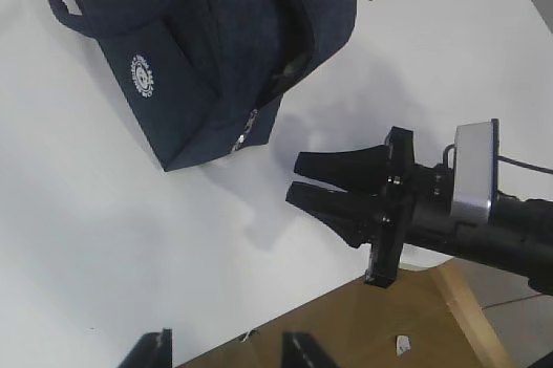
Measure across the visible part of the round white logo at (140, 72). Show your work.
Physical size ~ 3.3 cm
Endpoints: (134, 58), (150, 95)
Size in pixels = sqrt((150 - 134)**2 + (95 - 58)**2) = 40 px
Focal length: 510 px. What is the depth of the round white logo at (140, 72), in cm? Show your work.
Distance from the camera = focal length * physical size / size in pixels = 510 * 3.3 / 40 = 42.1 cm
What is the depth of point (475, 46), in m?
0.68
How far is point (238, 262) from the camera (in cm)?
49.2
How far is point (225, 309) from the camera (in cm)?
47.6
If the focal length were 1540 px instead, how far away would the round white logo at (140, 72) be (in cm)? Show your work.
Distance from the camera = focal length * physical size / size in pixels = 1540 * 3.3 / 40 = 127.0 cm
